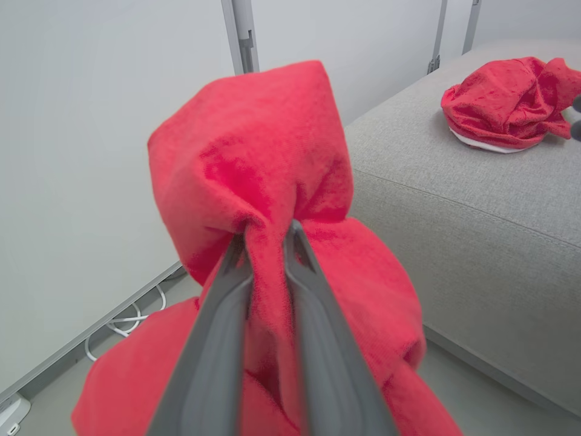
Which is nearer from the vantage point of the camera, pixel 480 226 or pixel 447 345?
pixel 480 226

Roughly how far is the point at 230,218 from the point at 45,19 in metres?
0.508

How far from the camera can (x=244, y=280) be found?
0.081 meters

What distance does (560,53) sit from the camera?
2.297 ft

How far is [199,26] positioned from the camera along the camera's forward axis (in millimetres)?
539

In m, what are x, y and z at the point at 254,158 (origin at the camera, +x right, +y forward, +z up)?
(-0.011, 0.095, 0.019)

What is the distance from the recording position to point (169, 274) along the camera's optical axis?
71.0 cm

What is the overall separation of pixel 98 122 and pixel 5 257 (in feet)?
0.865

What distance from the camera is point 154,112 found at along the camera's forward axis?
0.536m

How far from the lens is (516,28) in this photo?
119.1 centimetres

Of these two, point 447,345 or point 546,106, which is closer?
point 546,106

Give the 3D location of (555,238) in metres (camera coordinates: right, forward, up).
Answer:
(0.285, 0.320, -0.023)

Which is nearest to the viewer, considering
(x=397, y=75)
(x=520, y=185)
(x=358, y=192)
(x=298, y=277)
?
(x=298, y=277)

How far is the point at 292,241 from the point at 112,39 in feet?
1.761

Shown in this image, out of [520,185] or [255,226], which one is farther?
[520,185]

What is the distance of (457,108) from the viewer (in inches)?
16.53

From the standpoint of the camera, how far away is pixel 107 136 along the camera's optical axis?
0.491 meters

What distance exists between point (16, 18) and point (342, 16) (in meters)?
0.774

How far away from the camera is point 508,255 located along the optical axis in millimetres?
345

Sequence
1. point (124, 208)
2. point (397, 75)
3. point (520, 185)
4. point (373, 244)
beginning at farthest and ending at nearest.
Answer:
1. point (397, 75)
2. point (124, 208)
3. point (520, 185)
4. point (373, 244)

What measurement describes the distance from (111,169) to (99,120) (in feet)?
0.284

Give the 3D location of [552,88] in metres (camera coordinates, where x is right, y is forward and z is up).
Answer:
(0.342, 0.379, 0.169)
